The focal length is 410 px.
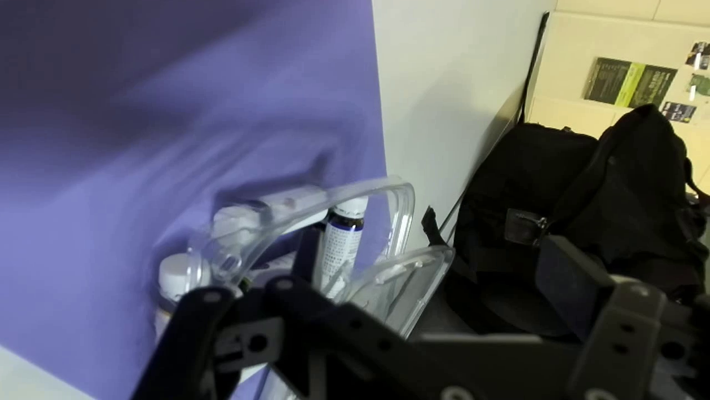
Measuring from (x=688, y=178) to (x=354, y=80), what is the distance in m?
0.723

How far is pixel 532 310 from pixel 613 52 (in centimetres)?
480.1

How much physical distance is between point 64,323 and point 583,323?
0.640 ft

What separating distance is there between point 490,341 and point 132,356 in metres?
0.181

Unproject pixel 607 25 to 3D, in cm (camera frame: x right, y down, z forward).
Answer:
(263.7, -185.5, 428.6)

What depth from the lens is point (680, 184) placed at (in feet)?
2.244

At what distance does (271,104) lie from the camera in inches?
8.89

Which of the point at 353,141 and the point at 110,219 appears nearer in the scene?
the point at 110,219

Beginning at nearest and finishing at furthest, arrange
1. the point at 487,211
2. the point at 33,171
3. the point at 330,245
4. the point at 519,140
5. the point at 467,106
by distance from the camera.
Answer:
the point at 33,171 < the point at 330,245 < the point at 467,106 < the point at 487,211 < the point at 519,140

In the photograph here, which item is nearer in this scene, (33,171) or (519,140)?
(33,171)

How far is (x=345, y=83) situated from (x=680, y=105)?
5421 mm

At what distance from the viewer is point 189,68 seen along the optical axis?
17.8 cm

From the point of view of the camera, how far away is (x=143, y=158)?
0.172 m

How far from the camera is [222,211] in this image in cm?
21.4

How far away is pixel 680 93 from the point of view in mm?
4292

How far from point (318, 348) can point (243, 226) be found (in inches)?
4.96

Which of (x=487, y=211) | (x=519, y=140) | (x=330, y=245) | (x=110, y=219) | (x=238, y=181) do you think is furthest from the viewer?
(x=519, y=140)

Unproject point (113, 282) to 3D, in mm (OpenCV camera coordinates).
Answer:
(-107, 35, 179)

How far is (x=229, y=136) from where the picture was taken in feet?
0.680

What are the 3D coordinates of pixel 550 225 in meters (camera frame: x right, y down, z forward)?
(0.282, 0.034, 0.594)

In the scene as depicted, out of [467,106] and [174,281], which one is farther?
[467,106]

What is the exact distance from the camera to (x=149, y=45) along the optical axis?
0.524 feet

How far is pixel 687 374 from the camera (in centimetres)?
11.4
